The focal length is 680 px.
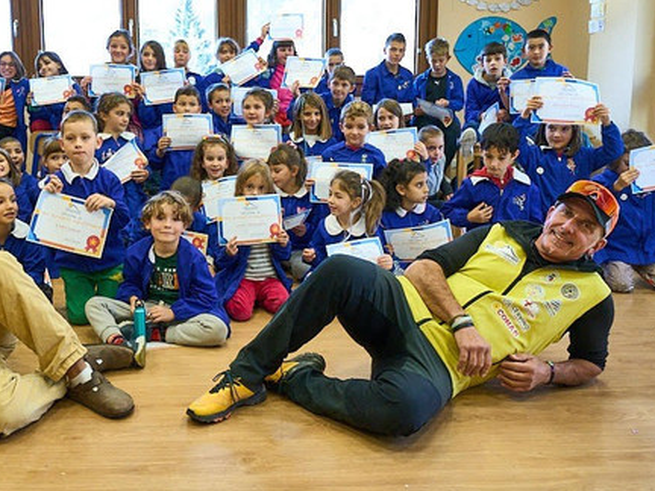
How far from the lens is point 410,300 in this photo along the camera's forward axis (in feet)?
7.47

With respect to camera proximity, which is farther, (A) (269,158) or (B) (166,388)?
(A) (269,158)

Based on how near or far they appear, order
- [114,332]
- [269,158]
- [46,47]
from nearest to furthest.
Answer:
[114,332] < [269,158] < [46,47]

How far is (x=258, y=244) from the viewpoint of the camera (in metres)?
3.48

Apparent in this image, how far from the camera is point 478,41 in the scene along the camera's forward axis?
7499 mm

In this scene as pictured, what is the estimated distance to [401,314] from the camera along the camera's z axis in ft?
7.12

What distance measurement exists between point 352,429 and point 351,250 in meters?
1.18

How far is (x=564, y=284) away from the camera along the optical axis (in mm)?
2334

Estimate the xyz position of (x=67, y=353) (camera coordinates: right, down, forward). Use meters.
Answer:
(-0.83, 0.35, 2.13)

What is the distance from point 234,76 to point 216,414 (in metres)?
3.37

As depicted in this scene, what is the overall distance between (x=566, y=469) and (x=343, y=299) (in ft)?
2.57

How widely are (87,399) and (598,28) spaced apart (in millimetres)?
5962

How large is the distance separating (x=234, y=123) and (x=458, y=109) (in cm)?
202

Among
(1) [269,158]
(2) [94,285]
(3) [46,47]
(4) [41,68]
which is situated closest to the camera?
(2) [94,285]

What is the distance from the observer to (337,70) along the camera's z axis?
16.7 feet

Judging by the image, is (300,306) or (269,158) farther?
(269,158)

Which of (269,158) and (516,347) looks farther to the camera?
(269,158)

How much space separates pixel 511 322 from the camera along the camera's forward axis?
2.34m

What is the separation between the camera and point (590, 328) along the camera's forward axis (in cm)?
249

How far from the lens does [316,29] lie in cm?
732

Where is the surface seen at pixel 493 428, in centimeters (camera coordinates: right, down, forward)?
(52, 58, 230)

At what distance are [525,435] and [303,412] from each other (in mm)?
697

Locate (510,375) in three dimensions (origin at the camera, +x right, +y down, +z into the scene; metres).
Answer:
(0.59, 0.42, 2.34)
